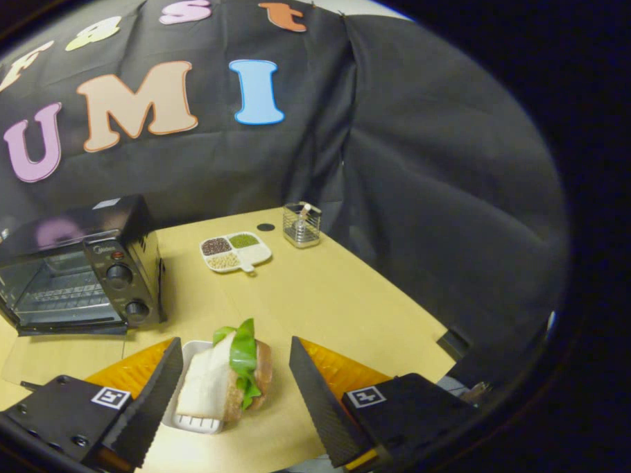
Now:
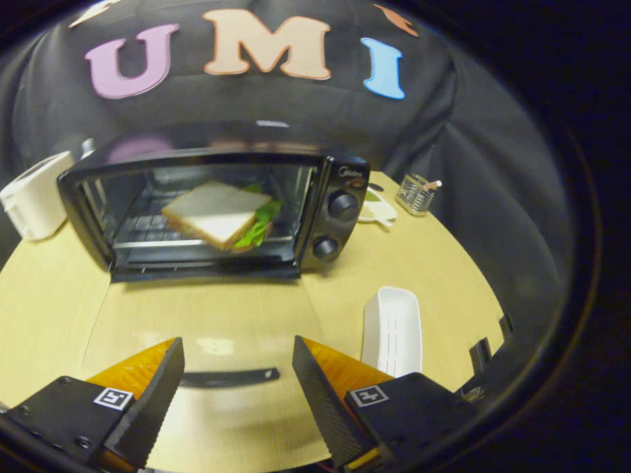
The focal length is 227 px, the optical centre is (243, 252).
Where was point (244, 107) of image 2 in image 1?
[126, 176]
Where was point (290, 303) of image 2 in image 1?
[118, 356]
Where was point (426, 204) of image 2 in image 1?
[313, 231]
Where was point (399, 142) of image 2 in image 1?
[293, 170]
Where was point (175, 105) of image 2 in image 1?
[73, 185]
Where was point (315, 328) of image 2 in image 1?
hidden
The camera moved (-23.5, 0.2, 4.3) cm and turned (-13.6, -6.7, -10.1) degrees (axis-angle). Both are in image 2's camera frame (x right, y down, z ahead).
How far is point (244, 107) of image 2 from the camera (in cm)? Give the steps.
Same point in image 1: (126, 176)
Lens distortion: too large to triangulate
Depth by eye ≈ 50.7 cm
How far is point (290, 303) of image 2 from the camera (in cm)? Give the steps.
Same point in image 1: (118, 356)
Lens distortion: too large to triangulate
Depth by eye ≈ 27.9 cm
